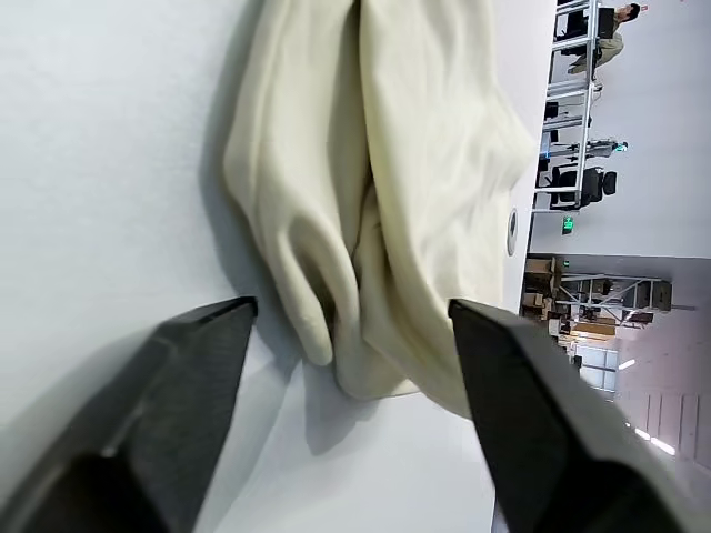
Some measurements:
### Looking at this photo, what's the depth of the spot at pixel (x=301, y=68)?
That's 8.4 cm.

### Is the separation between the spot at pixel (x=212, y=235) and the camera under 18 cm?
Yes

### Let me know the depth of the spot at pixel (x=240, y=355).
I'd estimate 8.8 cm.

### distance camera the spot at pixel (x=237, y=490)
10.0 cm from the camera.

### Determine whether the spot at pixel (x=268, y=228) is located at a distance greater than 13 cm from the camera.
No

